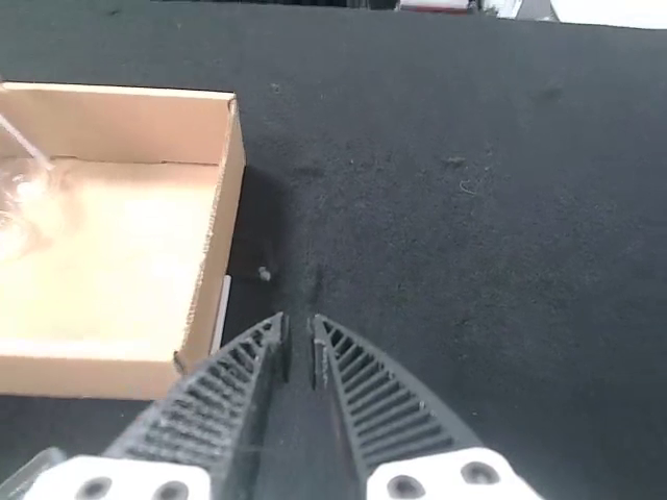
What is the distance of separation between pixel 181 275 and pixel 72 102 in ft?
0.396

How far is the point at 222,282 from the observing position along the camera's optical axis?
261 millimetres

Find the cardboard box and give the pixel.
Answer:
(224, 188)

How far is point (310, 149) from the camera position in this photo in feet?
1.098

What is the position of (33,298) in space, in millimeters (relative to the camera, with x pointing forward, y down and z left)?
(265, 29, 164)

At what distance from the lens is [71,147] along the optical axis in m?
0.309

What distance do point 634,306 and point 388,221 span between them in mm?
147

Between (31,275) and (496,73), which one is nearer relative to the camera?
(31,275)

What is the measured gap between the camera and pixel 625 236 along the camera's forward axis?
0.294m

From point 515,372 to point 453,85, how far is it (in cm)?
22.8

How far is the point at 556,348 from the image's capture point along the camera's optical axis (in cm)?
25.6

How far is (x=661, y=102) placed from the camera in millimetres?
355

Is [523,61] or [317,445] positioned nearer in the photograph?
[317,445]

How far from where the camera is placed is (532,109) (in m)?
0.356

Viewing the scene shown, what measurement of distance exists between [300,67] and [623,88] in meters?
0.253

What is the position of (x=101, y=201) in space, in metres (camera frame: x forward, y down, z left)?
(0.300, -0.028, 0.142)

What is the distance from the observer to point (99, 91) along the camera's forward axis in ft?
0.886
